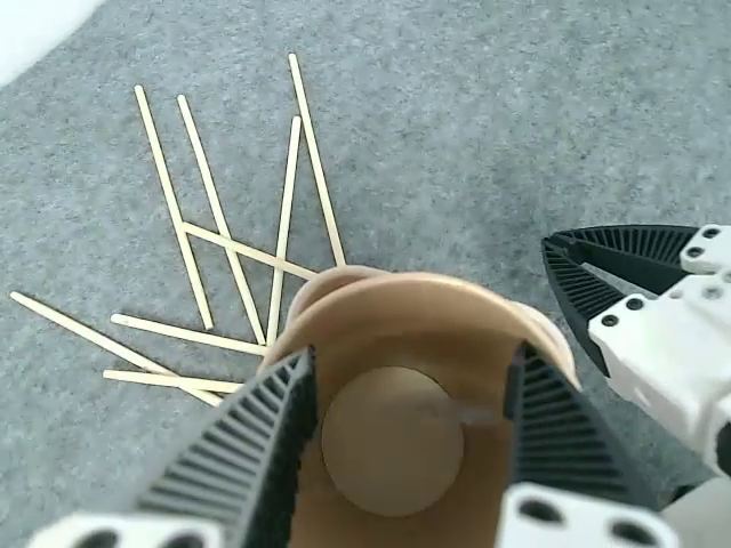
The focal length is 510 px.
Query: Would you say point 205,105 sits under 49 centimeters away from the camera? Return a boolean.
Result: true
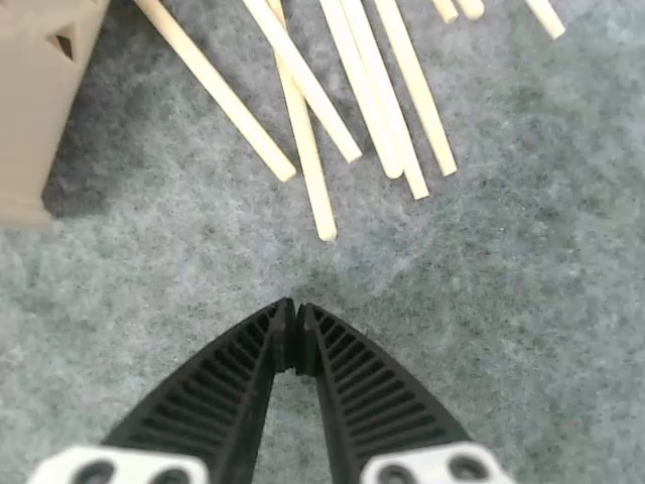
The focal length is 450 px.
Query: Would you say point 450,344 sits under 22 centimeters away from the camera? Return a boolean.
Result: true
